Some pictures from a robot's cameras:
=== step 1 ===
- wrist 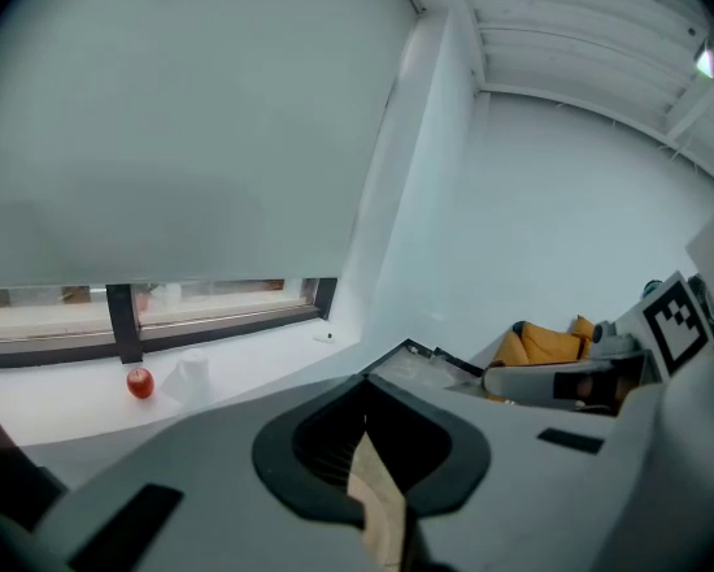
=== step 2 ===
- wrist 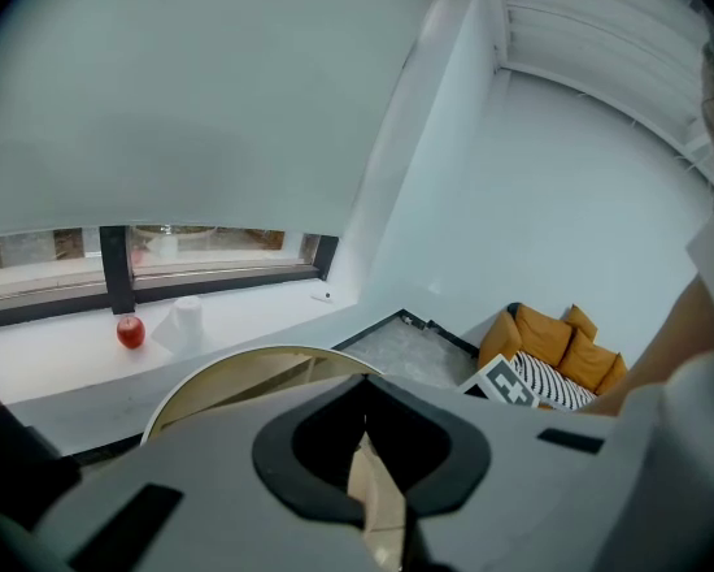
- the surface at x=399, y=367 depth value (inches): 48.0
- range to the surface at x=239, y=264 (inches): 32.8
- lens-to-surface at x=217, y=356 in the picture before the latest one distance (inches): 23.7
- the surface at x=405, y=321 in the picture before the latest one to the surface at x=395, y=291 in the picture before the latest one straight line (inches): 19.3
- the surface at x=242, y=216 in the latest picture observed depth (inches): 21.3
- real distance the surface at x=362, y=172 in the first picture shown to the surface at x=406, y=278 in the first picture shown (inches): 26.3
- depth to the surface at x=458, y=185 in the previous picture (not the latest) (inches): 57.3
